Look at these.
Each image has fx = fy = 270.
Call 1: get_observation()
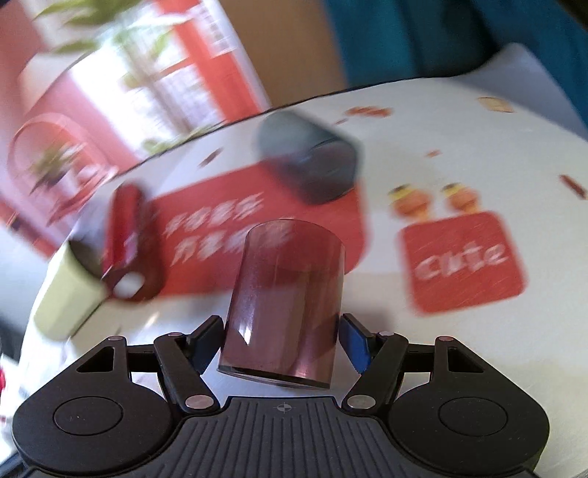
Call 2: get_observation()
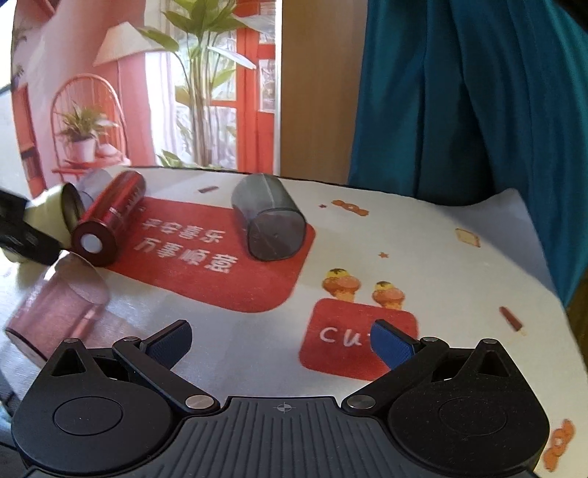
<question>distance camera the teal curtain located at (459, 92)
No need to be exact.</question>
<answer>28 centimeters</answer>
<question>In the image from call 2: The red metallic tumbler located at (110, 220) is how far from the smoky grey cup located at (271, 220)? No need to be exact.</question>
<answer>19 centimeters</answer>
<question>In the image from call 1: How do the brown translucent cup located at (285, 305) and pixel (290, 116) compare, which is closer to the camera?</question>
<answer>the brown translucent cup located at (285, 305)</answer>
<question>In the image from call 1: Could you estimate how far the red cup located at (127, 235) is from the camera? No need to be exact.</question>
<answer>26 centimeters</answer>
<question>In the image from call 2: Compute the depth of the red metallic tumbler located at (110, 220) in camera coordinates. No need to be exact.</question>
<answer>27 centimeters</answer>
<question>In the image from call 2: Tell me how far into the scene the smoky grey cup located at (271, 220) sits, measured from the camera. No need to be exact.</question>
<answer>26 centimeters</answer>
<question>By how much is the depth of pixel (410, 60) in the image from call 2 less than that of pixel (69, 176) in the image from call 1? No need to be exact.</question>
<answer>38 centimeters</answer>
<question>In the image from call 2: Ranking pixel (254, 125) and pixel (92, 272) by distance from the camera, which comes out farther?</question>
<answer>pixel (254, 125)</answer>
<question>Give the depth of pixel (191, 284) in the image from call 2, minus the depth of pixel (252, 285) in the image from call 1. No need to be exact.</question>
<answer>14 centimeters</answer>
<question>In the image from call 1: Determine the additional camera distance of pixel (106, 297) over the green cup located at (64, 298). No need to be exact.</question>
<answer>4 centimeters</answer>
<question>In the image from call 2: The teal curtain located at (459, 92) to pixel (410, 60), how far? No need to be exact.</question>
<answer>9 centimeters</answer>
